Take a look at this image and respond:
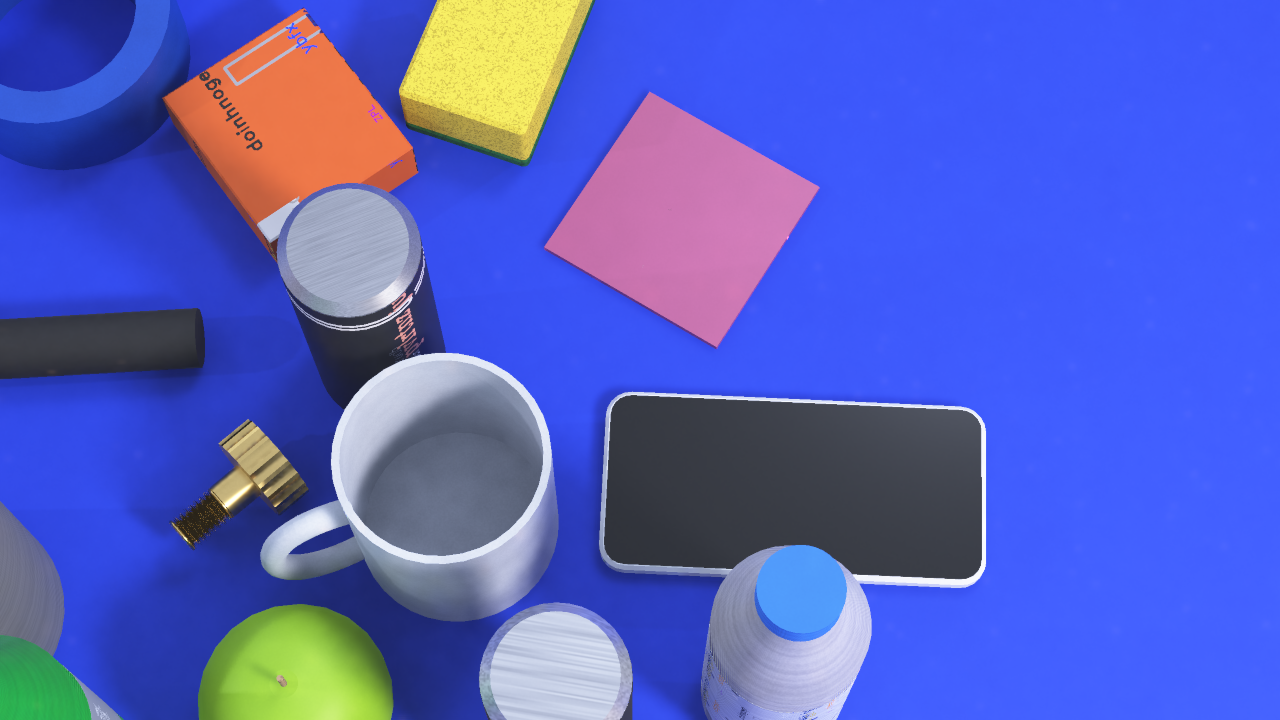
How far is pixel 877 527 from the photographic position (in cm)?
95.1

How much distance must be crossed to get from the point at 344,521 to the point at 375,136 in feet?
0.622

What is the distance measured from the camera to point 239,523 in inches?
37.77

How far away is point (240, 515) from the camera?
0.960 m

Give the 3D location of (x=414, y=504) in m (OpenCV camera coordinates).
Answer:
(-0.092, 0.059, 0.958)

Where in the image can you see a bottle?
[784, 638]

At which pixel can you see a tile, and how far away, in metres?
(682,219), 1.001 metres

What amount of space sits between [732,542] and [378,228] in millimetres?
203

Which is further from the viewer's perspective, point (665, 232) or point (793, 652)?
point (665, 232)

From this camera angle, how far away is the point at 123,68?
97.3 centimetres

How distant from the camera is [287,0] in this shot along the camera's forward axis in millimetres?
1037

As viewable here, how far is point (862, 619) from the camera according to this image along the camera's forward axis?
0.815 metres

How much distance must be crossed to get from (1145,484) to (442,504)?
290 mm

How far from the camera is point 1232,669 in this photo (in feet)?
3.089

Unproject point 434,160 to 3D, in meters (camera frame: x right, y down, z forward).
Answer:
(-0.089, -0.086, 1.012)

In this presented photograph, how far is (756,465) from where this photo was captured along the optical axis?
96.0 cm

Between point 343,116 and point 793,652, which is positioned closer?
point 793,652

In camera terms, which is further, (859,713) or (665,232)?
(665,232)

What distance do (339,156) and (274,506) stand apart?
153mm
